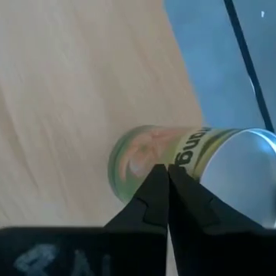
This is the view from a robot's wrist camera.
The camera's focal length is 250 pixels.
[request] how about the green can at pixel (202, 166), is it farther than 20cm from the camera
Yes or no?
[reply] No.
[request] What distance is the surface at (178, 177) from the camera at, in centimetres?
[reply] 9.1cm.
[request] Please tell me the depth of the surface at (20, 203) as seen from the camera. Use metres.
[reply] 0.158m.
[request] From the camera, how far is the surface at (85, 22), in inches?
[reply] 6.7in.
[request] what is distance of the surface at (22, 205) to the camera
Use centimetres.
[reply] 15.9cm.
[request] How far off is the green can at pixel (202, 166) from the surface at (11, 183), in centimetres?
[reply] 11.8cm.
